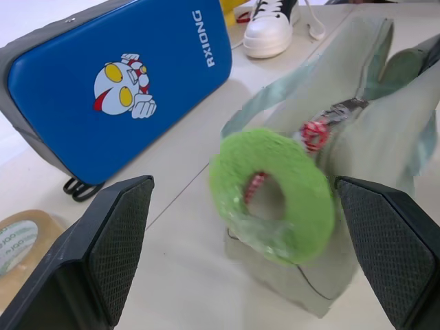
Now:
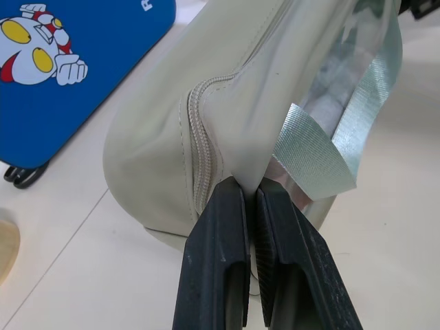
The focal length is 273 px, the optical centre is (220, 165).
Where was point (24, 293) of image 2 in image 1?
hidden
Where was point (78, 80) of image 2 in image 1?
[147, 115]
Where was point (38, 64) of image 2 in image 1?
[121, 99]
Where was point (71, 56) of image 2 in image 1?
[147, 95]
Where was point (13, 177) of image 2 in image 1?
[72, 189]
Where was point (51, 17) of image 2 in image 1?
[140, 64]
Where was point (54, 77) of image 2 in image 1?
[130, 111]
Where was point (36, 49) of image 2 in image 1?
[124, 87]
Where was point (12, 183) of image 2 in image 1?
[70, 195]
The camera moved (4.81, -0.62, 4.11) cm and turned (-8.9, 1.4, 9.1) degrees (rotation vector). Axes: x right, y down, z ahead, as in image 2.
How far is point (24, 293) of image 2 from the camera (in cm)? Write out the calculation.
In image 1: hidden, so can't triangulate
Depth by eye ≈ 26.2 cm
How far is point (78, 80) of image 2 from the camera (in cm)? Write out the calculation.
In image 1: (147, 115)
Lens distortion: small
With the camera's turn undone = (147, 115) rotated by (8.9, -1.4, -9.1) degrees = (126, 83)
Shift in x = 126 − 78 = 48 px
Pixels from centre = 126 − 220 = -94 px
Depth = (focal length × move right − pixels from centre × move ahead) ÷ shift = (273 × 4.81 − (-94) × 4.11) ÷ 48 = (1313.13 − (-386.34)) ÷ 48 = 1699.47 ÷ 48 = 35.4 cm
